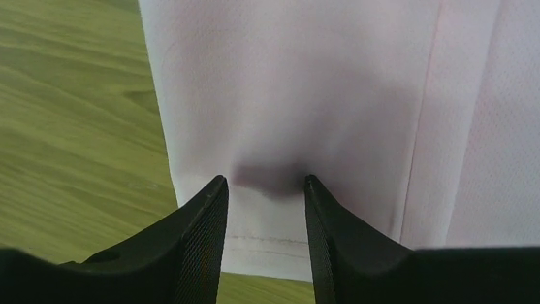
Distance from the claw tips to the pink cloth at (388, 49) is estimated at 6.8 cm.
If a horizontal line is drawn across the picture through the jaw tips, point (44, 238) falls below it.
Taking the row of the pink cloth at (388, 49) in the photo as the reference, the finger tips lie below it.
